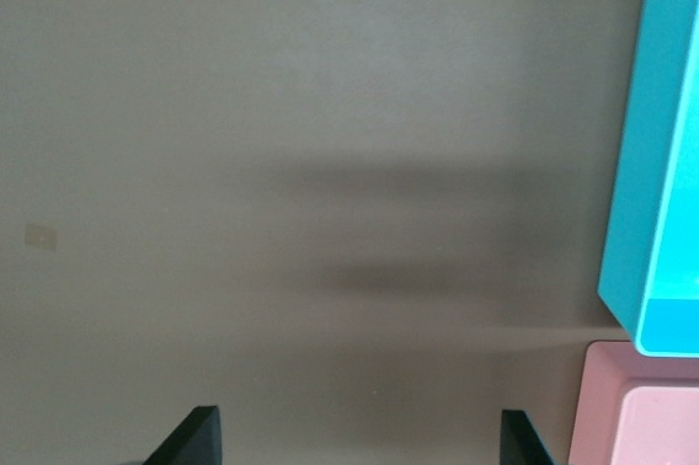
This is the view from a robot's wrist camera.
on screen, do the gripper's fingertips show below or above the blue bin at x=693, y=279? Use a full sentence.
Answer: The gripper's fingertips appear below the blue bin at x=693, y=279 in the photo.
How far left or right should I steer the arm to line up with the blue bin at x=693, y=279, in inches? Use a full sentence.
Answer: The side offset from the fingertips to the blue bin works out to 13in to the right.
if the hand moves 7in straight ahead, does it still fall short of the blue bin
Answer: Yep
